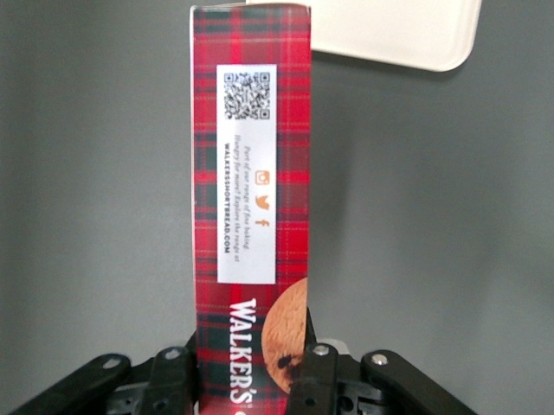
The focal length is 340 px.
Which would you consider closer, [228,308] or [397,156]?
[228,308]

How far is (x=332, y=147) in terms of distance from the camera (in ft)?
1.272

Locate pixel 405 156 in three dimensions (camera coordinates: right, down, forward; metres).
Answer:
(0.147, -0.064, 0.391)

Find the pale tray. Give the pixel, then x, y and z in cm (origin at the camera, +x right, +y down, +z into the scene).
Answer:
(389, 35), at (12.3, -19.6, 37.1)

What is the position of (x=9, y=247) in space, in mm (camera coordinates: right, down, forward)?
(-314, 42, 388)

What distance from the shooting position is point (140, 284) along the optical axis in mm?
398

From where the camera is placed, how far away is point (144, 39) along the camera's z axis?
36.7 cm

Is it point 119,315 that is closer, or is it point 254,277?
point 254,277

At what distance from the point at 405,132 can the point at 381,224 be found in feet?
0.362

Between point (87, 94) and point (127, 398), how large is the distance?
1.206 feet

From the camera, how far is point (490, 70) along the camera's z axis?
1.255ft

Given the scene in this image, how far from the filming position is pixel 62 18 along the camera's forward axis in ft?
1.185

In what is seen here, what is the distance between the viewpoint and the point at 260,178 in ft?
0.365

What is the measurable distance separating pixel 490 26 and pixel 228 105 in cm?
40.8

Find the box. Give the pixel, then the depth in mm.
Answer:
(251,217), 112 mm

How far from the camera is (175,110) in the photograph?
37.7 cm

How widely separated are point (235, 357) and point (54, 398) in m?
0.053

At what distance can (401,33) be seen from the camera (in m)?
0.372

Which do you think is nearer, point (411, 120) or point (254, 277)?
point (254, 277)
